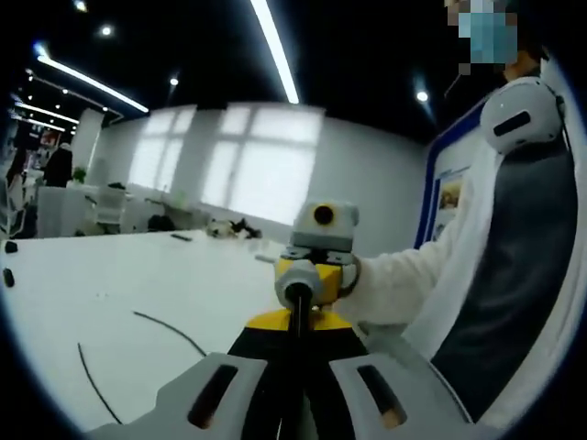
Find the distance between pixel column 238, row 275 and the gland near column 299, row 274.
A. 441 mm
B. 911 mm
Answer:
B.
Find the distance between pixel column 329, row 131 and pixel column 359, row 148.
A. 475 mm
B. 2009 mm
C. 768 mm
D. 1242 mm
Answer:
A.
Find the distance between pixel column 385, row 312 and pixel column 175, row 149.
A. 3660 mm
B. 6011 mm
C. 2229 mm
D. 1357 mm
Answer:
A.
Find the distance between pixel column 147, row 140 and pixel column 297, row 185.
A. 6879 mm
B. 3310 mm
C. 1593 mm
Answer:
B.
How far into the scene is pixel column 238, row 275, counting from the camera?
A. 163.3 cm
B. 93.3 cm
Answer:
B.
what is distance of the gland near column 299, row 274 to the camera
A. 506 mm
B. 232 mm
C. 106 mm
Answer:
C.
